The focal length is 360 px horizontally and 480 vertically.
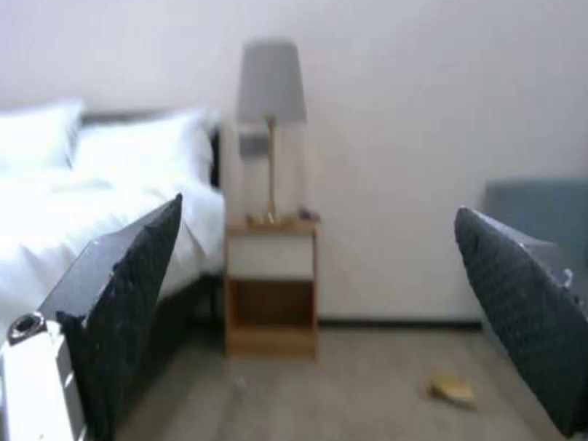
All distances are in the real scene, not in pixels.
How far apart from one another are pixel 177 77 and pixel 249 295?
0.933 metres

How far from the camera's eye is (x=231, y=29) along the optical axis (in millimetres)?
1813

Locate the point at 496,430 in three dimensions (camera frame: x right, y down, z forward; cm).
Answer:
(64.1, 49.8, 112.3)

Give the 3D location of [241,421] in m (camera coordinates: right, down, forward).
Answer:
(-0.170, 0.495, 1.168)

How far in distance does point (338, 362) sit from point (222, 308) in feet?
2.222

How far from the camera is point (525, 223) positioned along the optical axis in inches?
62.80

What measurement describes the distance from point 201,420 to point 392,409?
647mm

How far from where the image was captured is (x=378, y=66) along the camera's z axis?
1.767 meters

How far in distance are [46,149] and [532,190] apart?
2.255 meters

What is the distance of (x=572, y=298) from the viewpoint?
82mm

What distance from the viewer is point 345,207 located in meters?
1.824

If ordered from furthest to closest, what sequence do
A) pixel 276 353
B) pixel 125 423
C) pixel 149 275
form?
pixel 276 353
pixel 125 423
pixel 149 275

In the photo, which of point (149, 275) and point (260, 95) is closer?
point (149, 275)

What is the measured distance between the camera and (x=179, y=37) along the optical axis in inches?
72.36

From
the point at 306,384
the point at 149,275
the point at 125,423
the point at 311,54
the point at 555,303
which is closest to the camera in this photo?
the point at 555,303

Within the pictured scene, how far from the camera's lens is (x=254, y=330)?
1.633 metres

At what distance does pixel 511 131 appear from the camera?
1.733 metres

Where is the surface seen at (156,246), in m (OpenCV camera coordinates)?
(-0.048, 0.007, 0.123)

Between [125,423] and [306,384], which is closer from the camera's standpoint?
[125,423]

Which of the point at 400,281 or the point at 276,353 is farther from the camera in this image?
the point at 400,281

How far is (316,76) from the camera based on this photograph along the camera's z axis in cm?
179.7

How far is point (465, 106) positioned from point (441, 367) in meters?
0.946

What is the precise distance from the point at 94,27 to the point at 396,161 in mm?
1671
